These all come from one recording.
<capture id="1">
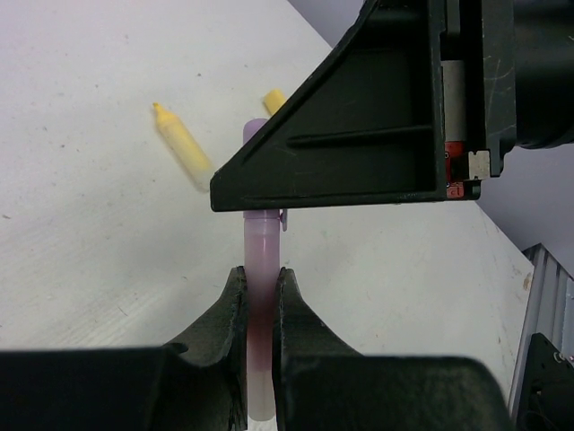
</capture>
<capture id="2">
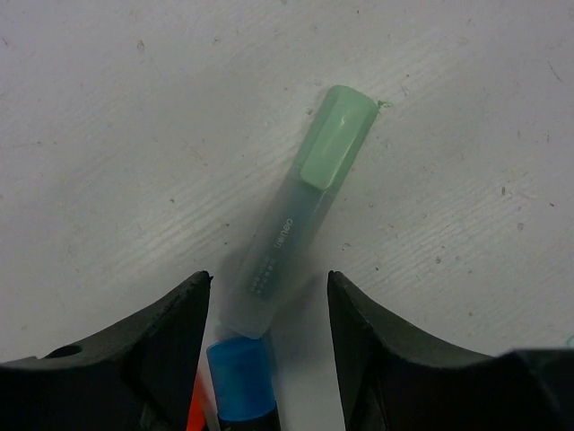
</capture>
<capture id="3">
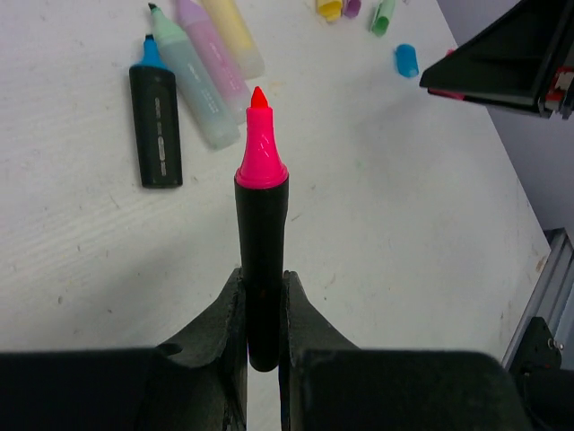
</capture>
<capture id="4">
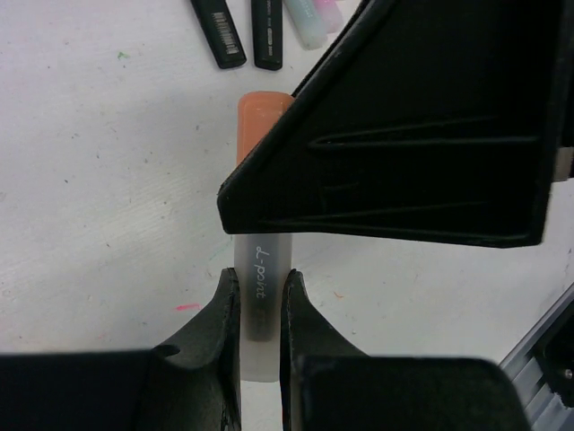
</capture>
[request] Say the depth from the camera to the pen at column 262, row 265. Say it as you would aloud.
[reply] Thirteen centimetres.
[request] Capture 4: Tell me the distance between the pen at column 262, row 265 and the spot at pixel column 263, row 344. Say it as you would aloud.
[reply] Three centimetres.
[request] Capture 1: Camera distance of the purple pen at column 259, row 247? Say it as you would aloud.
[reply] Thirteen centimetres.
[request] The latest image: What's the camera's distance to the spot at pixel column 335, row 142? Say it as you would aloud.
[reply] Nine centimetres.
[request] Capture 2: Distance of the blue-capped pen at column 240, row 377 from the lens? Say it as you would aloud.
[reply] Fifteen centimetres.
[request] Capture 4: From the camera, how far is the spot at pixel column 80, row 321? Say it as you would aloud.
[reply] Twenty-one centimetres.
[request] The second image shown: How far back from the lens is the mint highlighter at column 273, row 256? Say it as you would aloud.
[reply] Sixteen centimetres.
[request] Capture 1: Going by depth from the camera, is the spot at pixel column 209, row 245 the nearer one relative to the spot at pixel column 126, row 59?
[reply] Yes.
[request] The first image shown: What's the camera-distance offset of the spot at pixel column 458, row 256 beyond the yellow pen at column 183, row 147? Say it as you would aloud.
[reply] Fifteen centimetres.
